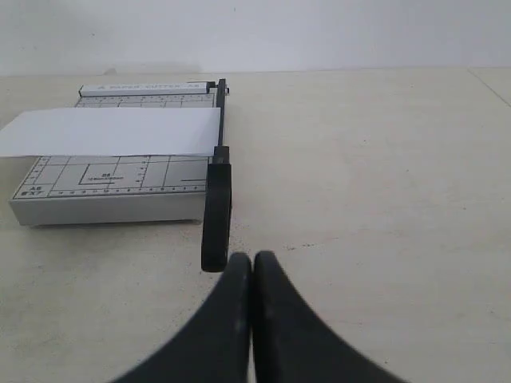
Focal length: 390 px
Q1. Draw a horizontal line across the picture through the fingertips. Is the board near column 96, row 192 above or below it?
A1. above

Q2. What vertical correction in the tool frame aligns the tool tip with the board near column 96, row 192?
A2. down by 66 millimetres

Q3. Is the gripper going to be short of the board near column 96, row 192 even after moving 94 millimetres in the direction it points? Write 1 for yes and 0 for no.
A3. 1

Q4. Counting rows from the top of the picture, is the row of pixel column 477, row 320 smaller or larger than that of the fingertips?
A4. larger

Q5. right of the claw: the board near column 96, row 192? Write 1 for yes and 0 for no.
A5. 0

